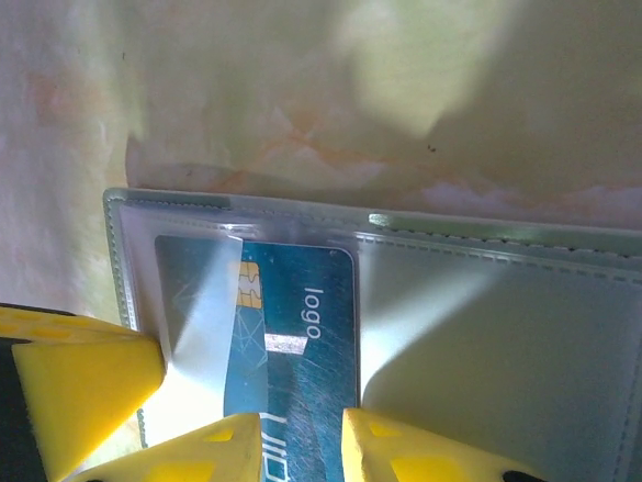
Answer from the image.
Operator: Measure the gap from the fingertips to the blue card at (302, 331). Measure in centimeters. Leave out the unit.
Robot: 2.2
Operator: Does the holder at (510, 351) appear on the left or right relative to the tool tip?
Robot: right
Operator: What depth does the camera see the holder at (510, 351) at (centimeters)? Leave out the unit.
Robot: 7.1
